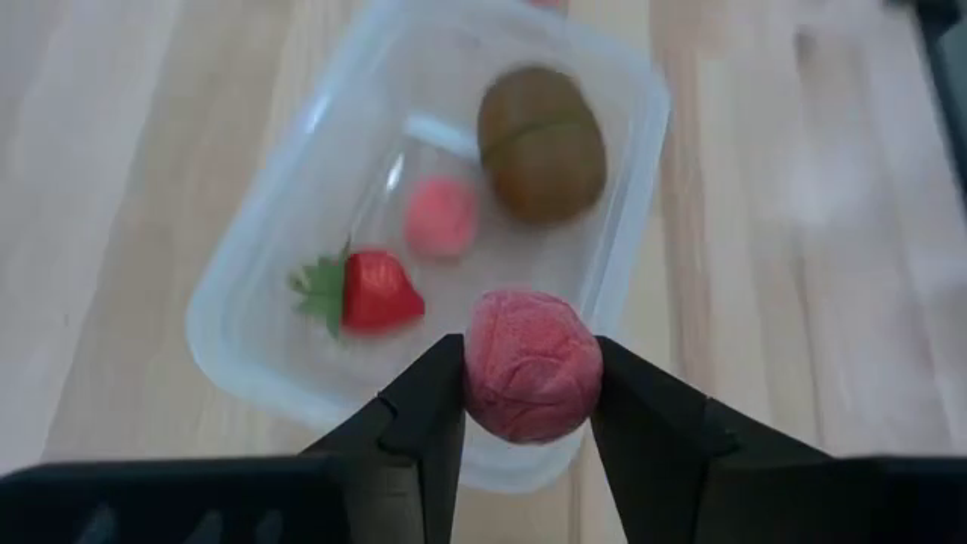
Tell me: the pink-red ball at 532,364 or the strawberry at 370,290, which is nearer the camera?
From the camera's viewpoint, the closer of the pink-red ball at 532,364 and the strawberry at 370,290 is the pink-red ball.
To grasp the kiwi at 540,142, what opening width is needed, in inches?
The span of the kiwi at 540,142 from edge to edge is 1.9 in.
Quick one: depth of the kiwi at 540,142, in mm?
Measured from the camera, the kiwi at 540,142 is 186 mm away.
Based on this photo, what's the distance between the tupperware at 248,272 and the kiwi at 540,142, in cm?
distance from the tupperware at 248,272 to the kiwi at 540,142 is roughly 12.7 cm
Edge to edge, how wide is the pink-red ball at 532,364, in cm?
The pink-red ball at 532,364 has a width of 2.4 cm.
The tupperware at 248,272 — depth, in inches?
The distance between the lens and the tupperware at 248,272 is 7.7 in.
